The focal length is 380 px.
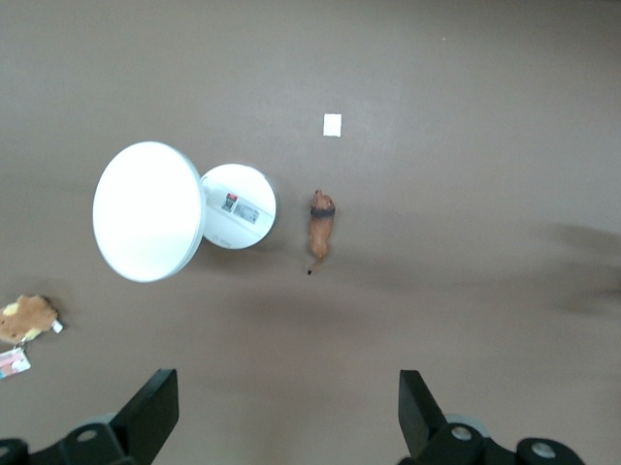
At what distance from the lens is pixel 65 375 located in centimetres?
59.6

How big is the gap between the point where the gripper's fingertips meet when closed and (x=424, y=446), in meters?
0.068

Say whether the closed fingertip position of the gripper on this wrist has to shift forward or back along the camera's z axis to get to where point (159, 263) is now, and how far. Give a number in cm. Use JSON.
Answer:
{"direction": "forward", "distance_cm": 13.7}

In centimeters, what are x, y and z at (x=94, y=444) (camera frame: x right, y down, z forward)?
(-5.9, 5.6, 10.0)

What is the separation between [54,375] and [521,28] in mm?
868

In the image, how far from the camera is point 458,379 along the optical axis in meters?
0.598

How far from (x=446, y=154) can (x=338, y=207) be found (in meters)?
0.173

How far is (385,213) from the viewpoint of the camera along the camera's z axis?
1.816 ft

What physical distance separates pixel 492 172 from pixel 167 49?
1.609ft

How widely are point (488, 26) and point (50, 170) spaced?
2.130 ft

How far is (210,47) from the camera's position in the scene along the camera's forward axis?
20.20 inches

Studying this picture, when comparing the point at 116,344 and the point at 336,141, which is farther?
the point at 116,344

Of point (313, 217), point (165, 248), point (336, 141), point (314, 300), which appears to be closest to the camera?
point (165, 248)

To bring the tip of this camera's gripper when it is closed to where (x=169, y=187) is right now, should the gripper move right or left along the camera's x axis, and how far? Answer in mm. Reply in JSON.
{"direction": "left", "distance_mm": 105}

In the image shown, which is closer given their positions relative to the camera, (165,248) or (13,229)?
(165,248)

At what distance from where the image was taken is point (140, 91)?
522 millimetres

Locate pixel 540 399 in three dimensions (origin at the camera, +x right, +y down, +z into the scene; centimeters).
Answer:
(36.9, 26.5, 60.5)

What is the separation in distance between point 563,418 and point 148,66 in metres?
0.838

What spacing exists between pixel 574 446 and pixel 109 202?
77.6cm

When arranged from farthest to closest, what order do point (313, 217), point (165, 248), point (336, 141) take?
1. point (336, 141)
2. point (313, 217)
3. point (165, 248)

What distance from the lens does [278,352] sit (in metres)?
0.590

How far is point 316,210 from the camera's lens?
0.492 m

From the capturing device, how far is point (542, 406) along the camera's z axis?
607 mm

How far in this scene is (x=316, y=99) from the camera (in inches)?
20.68

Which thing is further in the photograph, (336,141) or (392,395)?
(392,395)

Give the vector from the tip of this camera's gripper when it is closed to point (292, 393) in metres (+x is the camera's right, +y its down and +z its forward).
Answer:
(-0.023, 0.191, 0.438)

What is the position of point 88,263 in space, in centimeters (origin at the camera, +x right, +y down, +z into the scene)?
(-34.0, 4.1, 56.4)
